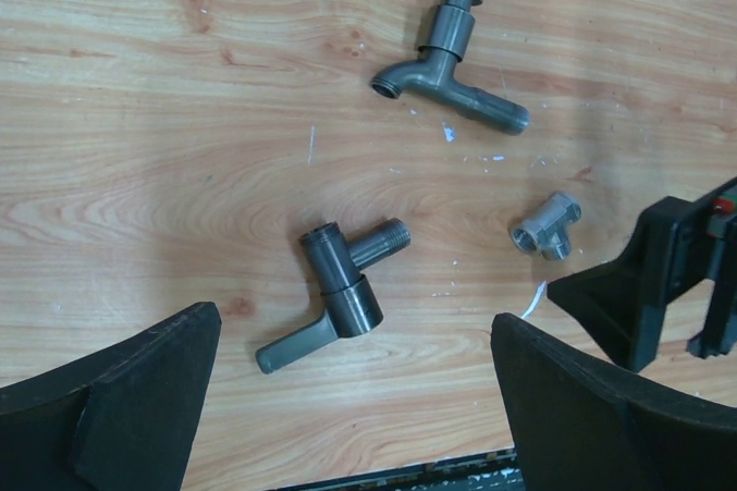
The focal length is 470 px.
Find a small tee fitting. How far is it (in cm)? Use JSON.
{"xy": [538, 235], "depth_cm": 31.6}
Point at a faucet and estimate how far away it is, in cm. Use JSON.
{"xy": [422, 75], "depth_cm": 28.0}
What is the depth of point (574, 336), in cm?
35.9
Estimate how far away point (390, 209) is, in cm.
30.1
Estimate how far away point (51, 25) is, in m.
0.233
